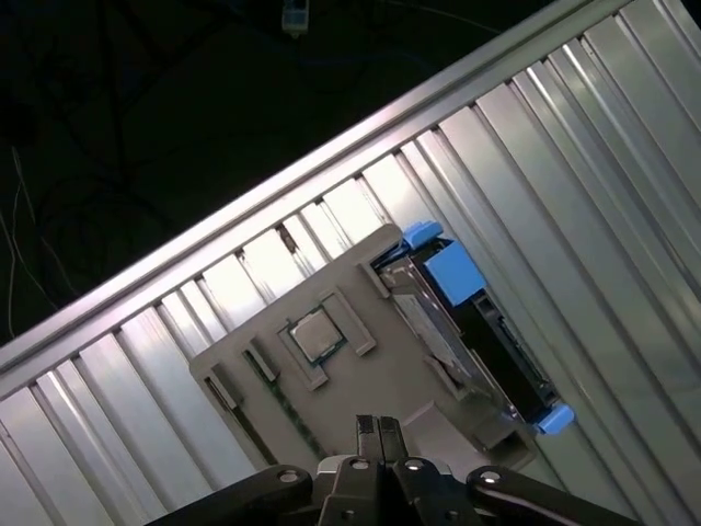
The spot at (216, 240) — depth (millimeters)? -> 361 mm
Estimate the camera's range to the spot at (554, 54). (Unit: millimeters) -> 381 mm
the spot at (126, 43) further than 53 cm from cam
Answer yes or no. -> yes
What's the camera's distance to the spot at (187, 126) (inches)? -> 44.9 in
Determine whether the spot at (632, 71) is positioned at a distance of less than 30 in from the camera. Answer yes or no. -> yes
